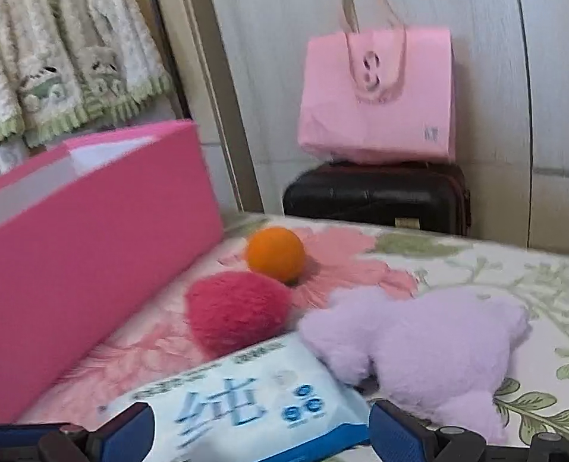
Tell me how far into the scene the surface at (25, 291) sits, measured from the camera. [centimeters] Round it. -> I'd say 23 centimeters.
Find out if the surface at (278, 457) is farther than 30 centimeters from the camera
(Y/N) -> N.
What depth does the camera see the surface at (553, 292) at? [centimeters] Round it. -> 25 centimeters from the camera.
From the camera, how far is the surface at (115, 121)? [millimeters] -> It's about 1172 millimeters away.
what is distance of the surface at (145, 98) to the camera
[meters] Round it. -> 1.20 meters from the camera.
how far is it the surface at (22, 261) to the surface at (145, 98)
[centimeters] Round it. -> Close to 108 centimeters.
